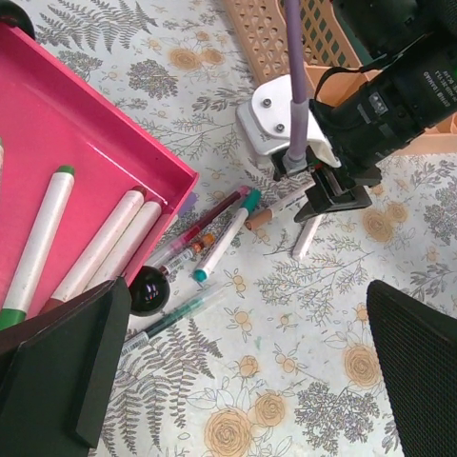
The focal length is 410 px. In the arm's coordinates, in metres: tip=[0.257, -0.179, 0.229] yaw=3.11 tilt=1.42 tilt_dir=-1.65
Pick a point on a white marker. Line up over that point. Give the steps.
White marker: at (57, 195)
Going straight down, the gripper lands at: (158, 387)
Gap right in the picture ≈ -0.088 m
Gap up in the picture ≈ 0.082 m
Picture right, in the arm's axes = (cos(yaw), sin(yaw)) = (cos(3.11), sin(3.11)) = (-1.000, 0.032)
Picture up, in the arm's axes = (-sin(yaw), cos(yaw)) = (-0.032, -1.000)
Move = gap right × picture right + gap up × picture up = -0.088 × (-1.000, 0.032) + 0.082 × (-0.032, -1.000) = (0.085, -0.085) m
Goal = tip + move = (0.257, -0.179) + (0.085, -0.085) = (0.342, -0.264) m
Distance to move = √(0.085² + (-0.085)²) = 0.120 m
Lined up to begin with (within 0.02 m)? 0.120 ≥ 0.02, so no
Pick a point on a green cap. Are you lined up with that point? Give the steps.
Green cap: at (250, 202)
Going straight down, the gripper lands at: (158, 387)
Gap right in the picture ≈ 0.072 m
Gap up in the picture ≈ 0.187 m
Picture right, in the arm's axes = (cos(yaw), sin(yaw)) = (cos(3.11), sin(3.11)) = (-1.000, 0.032)
Picture up, in the arm's axes = (-sin(yaw), cos(yaw)) = (-0.032, -1.000)
Move = gap right × picture right + gap up × picture up = 0.072 × (-1.000, 0.032) + 0.187 × (-0.032, -1.000) = (-0.078, -0.185) m
Goal = tip + move = (0.257, -0.179) + (-0.078, -0.185) = (0.179, -0.364) m
Distance to move = √((-0.078)² + (-0.185)²) = 0.201 m
Lined up (within 0.02 m)? 0.201 ≥ 0.02, so no
